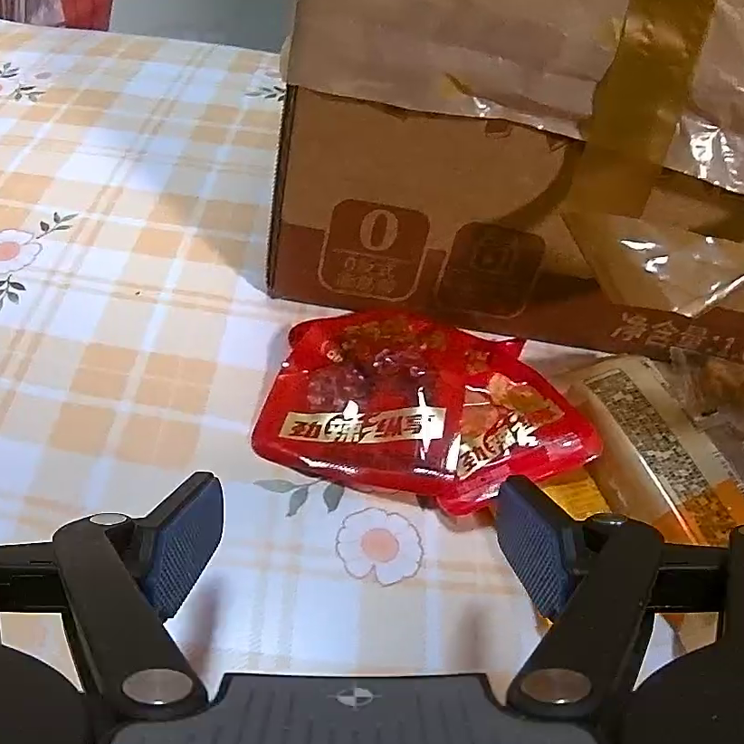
Query: How far back from the lens is the cardboard box @ (634,71)? Roughly is fine.
Result: 19 centimeters
Query: I'm about to grab the red snack packet @ (368,394). How wide is it? Roughly is fine.
Result: 6 centimeters
Query: How far is the red snack packet @ (368,394) from the cardboard box @ (634,71)? Roughly is fine.
Result: 14 centimeters
